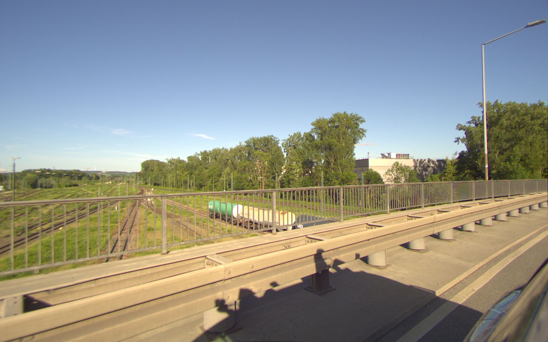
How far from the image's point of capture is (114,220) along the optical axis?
6383 cm

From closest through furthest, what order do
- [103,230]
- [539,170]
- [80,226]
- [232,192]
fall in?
[232,192], [103,230], [80,226], [539,170]

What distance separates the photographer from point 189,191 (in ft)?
16.8

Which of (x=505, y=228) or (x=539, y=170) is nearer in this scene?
(x=505, y=228)

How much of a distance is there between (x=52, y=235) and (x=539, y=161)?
101m

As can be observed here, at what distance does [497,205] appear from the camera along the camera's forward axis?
700 centimetres

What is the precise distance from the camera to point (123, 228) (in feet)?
186

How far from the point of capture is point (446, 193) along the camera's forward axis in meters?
12.1

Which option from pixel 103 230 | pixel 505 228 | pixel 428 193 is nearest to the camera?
pixel 505 228

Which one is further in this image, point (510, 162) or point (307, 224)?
point (510, 162)

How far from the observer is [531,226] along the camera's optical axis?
7.40 meters

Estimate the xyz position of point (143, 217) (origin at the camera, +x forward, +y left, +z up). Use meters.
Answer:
(72.69, 32.48, -12.16)

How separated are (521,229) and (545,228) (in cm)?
114

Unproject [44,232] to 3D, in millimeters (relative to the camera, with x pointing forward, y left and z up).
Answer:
(49903, 39832, -10949)

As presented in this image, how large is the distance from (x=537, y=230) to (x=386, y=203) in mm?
3635

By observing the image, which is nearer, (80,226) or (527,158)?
(80,226)

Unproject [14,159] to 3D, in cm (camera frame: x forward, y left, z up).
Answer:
(3520, 3177, 98)

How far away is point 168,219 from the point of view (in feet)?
222

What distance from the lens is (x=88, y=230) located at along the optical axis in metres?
52.3

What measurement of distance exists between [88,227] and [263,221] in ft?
113

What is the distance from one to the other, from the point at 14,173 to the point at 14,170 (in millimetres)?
425

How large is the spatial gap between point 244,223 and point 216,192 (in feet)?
171

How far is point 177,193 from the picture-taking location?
4970mm
